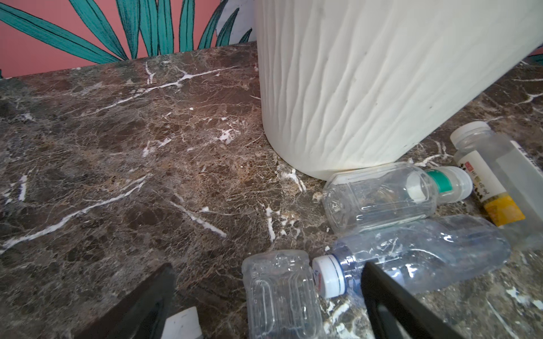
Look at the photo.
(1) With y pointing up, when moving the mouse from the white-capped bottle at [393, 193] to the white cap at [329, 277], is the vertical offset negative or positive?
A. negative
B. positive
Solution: A
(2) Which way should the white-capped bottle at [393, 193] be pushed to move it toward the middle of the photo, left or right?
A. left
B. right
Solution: A
